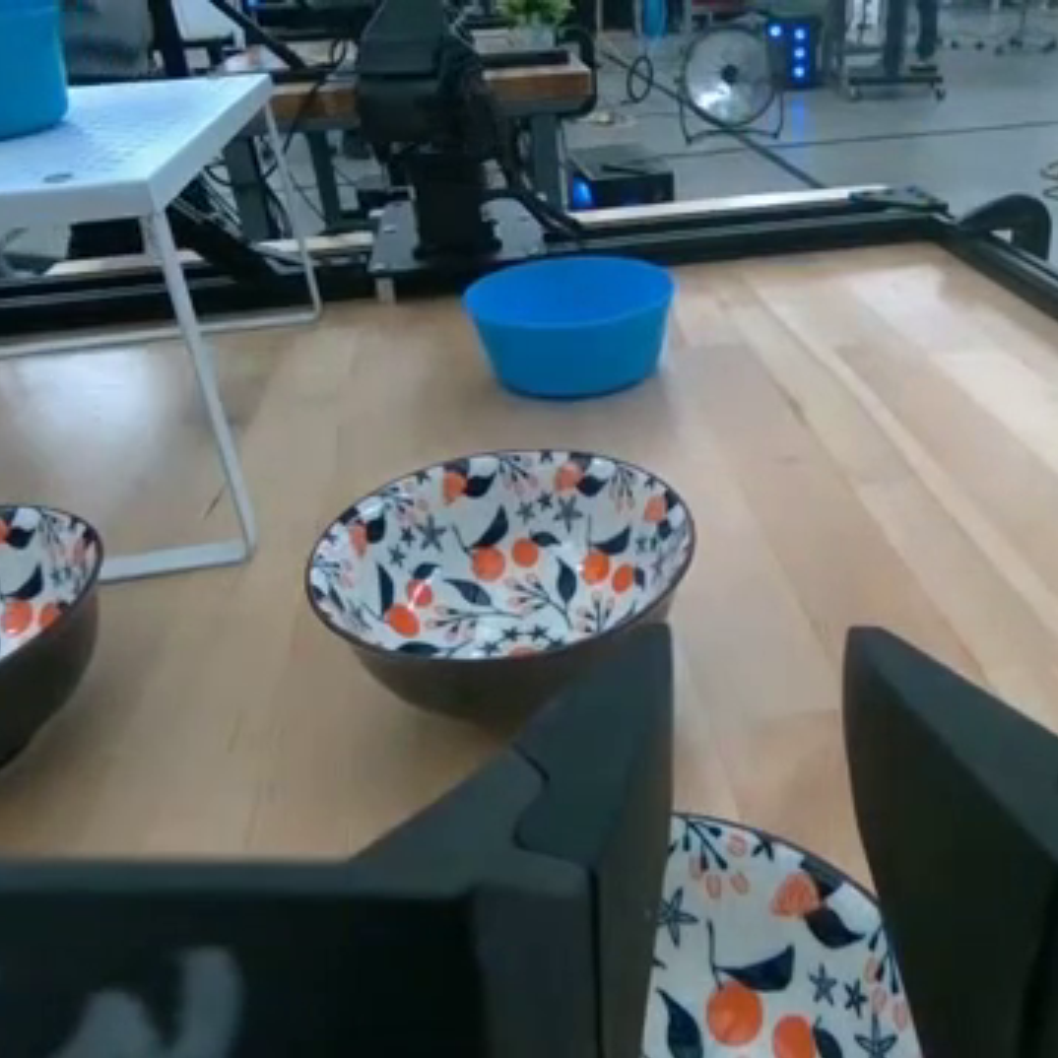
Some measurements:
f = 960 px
How far away does the floral bowl at column 775, row 988 sit from the point where this was shot? Use inches. Digits only. 7.6
The blue bowl at column 592, row 356: how wide? Use inches. Digits only. 4.1
